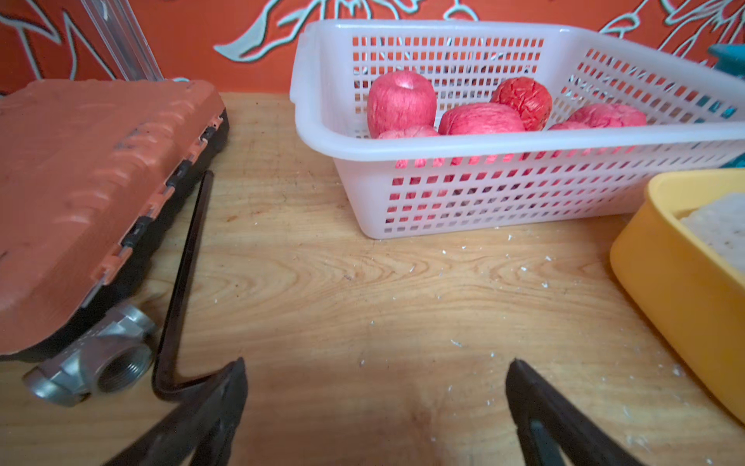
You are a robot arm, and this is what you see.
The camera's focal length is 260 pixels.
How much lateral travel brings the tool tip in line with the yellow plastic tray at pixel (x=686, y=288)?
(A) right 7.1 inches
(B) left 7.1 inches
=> (A) right 7.1 inches
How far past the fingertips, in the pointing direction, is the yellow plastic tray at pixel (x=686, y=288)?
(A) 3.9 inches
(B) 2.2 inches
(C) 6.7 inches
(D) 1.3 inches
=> (B) 2.2 inches
